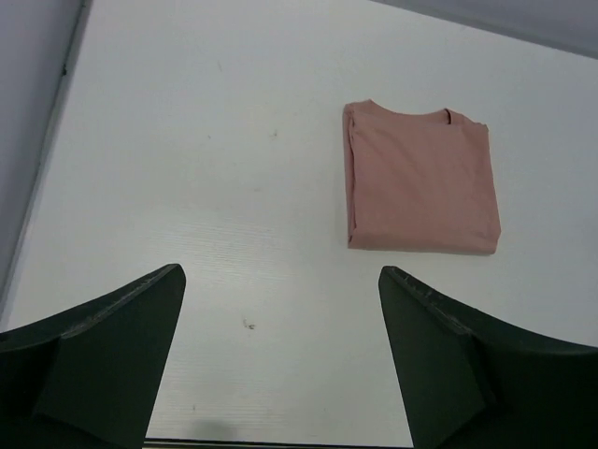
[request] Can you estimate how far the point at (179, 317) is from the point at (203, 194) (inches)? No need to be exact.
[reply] Approx. 7 inches.
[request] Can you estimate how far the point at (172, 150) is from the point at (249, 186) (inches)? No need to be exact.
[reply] Approx. 5 inches.
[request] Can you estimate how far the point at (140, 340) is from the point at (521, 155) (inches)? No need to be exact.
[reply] Approx. 27 inches.
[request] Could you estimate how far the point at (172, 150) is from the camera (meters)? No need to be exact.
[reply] Approx. 0.51 meters.
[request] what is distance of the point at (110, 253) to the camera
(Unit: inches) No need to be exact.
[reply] Approx. 18 inches.
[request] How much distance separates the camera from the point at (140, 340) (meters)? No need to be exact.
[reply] Approx. 0.11 meters.
